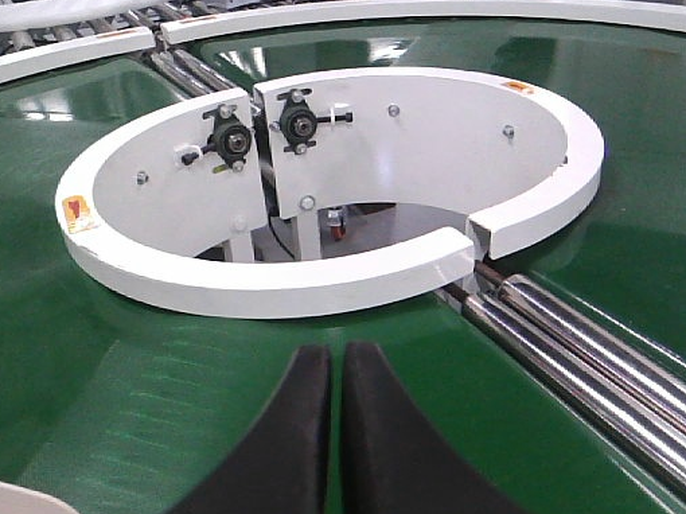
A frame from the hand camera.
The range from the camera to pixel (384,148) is 109 cm.
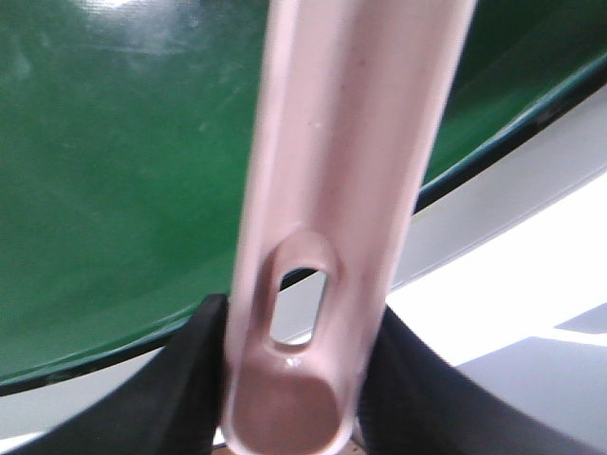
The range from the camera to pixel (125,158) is 19 cm.
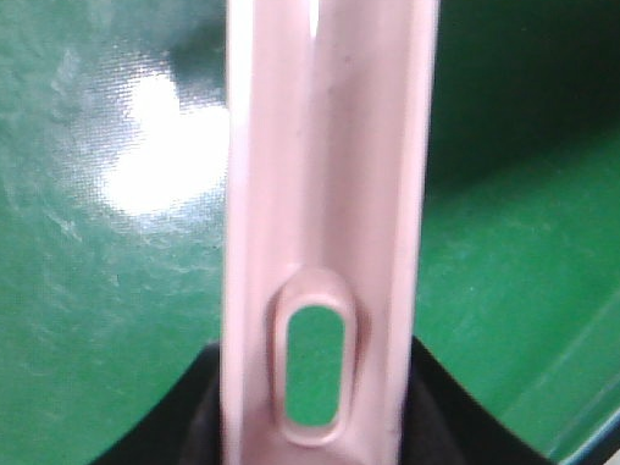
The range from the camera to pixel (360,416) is 9 cm.
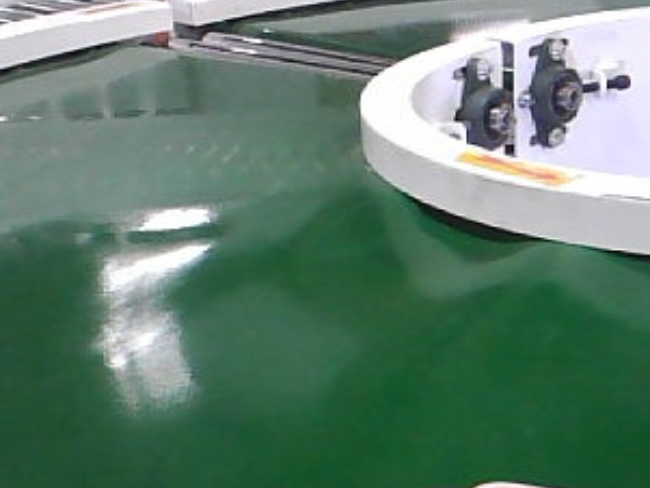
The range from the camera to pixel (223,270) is 62 cm.
